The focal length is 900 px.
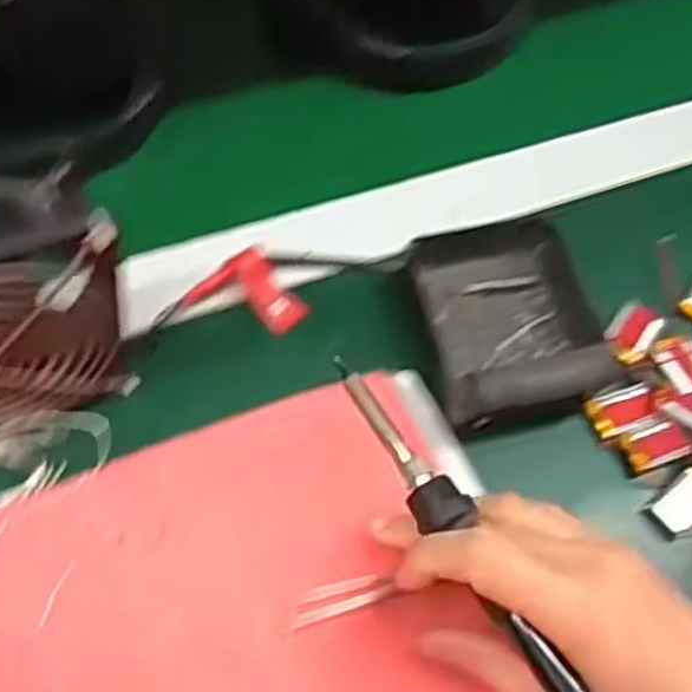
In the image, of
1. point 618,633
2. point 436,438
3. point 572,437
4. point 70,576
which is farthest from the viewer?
point 572,437

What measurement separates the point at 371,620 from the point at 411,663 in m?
0.022

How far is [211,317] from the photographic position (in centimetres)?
41.8

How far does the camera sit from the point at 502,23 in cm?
53.9

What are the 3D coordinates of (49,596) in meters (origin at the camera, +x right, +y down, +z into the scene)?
(-0.115, 0.097, 0.333)

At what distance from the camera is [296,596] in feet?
1.146

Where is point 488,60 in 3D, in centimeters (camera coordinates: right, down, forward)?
(8.1, -16.3, 54.1)

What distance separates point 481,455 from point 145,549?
19.7 cm

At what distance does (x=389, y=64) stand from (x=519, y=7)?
0.090 metres

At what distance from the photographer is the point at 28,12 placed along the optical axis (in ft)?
1.583

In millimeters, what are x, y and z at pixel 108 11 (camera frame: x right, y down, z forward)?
(-127, -178, 486)

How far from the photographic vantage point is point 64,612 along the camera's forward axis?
33.1cm

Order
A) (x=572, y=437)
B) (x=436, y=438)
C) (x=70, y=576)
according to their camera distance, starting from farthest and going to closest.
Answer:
(x=572, y=437) → (x=436, y=438) → (x=70, y=576)

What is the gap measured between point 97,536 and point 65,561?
0.016 meters

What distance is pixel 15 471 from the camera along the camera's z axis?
14.28 inches

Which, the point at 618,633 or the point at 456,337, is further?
the point at 456,337

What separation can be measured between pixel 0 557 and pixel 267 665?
11.4cm

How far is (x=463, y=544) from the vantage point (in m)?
0.313

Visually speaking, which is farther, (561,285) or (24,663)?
(561,285)

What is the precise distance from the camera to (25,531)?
0.347 meters

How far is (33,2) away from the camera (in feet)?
1.585

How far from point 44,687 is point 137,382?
0.449 ft

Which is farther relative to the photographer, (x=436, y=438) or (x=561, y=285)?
(x=561, y=285)
